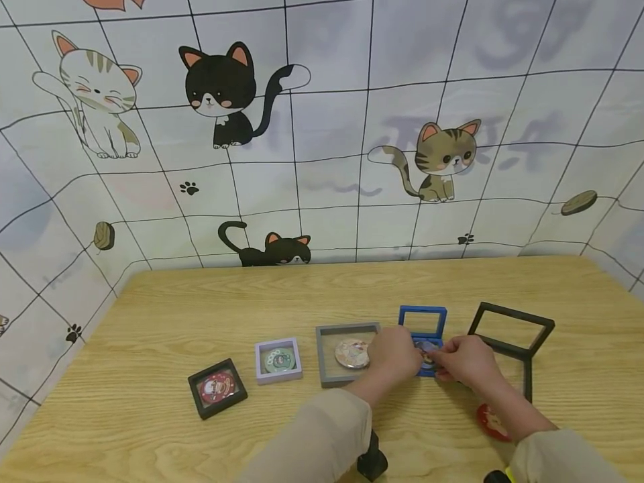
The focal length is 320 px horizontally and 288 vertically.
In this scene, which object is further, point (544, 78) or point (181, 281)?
point (181, 281)

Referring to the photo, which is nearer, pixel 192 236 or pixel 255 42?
pixel 255 42

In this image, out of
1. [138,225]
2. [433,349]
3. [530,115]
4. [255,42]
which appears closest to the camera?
[255,42]

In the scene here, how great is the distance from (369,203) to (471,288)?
273 mm

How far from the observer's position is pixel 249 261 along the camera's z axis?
725mm

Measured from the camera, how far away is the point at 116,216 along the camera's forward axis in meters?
0.602

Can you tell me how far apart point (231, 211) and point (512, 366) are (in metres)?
0.558

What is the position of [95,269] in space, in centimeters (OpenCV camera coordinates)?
(-42.5, 5.9, 56.7)

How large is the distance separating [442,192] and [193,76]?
18.97 inches

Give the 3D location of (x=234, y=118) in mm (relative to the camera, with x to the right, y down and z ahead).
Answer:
(-143, -221, 509)

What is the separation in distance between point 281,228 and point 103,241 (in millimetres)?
348

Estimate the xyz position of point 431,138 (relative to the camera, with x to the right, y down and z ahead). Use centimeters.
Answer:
(18.5, -19.6, 55.9)

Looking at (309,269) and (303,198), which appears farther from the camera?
(309,269)

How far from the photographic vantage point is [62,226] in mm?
490

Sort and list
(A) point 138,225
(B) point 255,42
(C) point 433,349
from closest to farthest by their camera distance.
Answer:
(B) point 255,42 < (C) point 433,349 < (A) point 138,225

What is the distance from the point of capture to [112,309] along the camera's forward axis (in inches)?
24.25

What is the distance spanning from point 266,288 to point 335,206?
235mm

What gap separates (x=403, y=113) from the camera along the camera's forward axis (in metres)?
0.524

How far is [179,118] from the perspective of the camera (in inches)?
18.99

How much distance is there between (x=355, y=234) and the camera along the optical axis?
69.2cm

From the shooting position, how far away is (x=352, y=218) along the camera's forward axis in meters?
0.666

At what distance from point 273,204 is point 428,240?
34.6cm

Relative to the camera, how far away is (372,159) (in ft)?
1.896
